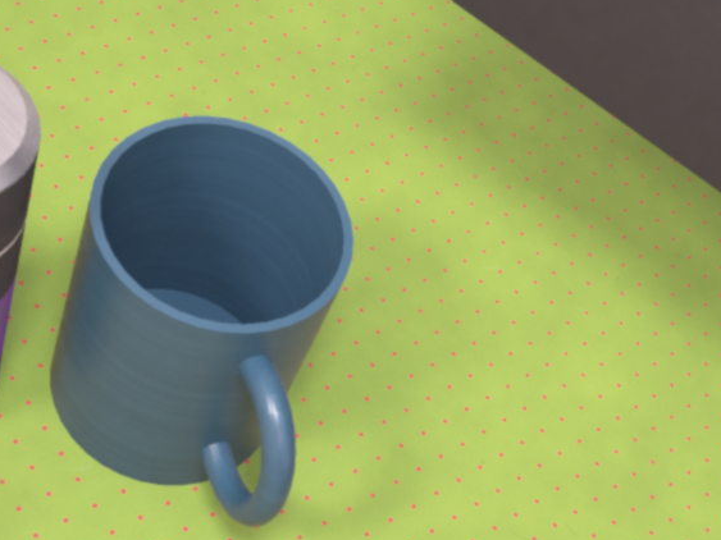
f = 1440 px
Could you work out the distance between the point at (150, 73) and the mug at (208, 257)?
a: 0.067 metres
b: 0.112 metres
b
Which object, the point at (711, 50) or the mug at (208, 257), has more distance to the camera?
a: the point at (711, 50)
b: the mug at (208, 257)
b
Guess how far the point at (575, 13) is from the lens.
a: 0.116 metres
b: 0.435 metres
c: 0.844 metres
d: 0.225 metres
b
